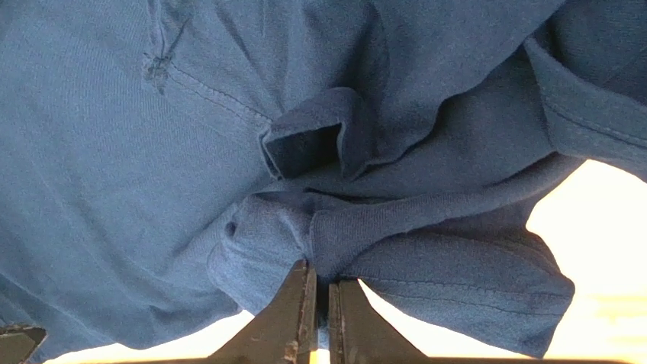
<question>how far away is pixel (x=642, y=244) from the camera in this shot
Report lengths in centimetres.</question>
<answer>19.5 cm.</answer>
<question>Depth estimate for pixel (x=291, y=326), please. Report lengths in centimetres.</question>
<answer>9.2 cm.</answer>
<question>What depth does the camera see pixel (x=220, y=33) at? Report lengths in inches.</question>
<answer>8.7 in.</answer>
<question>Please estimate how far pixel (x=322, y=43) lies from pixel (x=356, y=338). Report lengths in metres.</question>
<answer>0.140 m.</answer>
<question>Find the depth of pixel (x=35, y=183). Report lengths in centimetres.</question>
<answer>32.4 cm.</answer>
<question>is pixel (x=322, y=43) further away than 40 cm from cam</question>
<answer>No.</answer>
